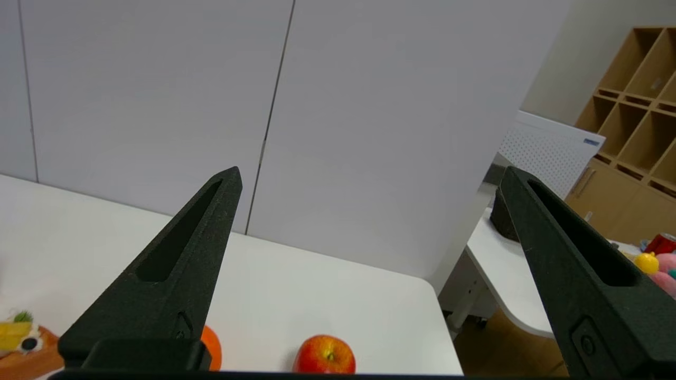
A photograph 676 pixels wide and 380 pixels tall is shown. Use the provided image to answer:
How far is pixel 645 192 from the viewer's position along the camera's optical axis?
2.206 m

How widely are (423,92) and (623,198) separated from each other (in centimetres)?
255.0

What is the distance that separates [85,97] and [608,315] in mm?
717

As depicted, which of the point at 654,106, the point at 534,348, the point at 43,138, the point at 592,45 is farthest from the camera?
the point at 592,45

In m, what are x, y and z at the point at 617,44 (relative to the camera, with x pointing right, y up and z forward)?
(2.136, 1.143, 2.624)

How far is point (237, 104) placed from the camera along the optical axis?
0.568 meters

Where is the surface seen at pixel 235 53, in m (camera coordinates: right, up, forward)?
(-0.164, 0.217, 0.531)

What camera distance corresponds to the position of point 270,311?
534 mm

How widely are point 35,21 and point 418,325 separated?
2.561 ft

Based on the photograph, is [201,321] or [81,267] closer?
[201,321]

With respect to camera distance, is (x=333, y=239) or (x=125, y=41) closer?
(x=125, y=41)

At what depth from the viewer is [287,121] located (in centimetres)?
57.9

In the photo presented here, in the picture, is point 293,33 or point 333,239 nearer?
point 293,33

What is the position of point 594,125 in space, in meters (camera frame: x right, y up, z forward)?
(2.080, 0.548, 2.780)

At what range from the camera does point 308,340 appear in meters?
0.426

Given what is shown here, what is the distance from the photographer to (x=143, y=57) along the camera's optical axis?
53.7 centimetres

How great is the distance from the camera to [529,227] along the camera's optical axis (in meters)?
0.101

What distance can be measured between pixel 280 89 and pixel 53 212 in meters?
0.441

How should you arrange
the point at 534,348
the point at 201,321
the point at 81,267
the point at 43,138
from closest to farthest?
the point at 201,321 < the point at 81,267 < the point at 43,138 < the point at 534,348

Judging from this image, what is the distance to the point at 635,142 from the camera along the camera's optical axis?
2.421m

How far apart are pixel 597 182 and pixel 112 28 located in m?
3.062

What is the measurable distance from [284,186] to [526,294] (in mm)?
608

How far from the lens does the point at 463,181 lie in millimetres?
625
